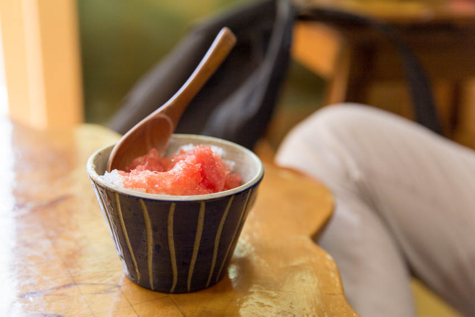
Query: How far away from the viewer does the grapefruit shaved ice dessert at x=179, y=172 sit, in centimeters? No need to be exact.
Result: 44
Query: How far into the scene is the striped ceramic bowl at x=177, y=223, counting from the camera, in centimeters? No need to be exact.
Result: 42
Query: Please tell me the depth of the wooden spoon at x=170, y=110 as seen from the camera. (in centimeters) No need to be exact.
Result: 49
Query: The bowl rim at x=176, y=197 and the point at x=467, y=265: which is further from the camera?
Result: point at x=467, y=265
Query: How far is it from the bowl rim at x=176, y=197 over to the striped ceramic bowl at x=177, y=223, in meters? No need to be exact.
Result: 0.02
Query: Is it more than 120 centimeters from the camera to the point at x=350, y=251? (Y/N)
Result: N
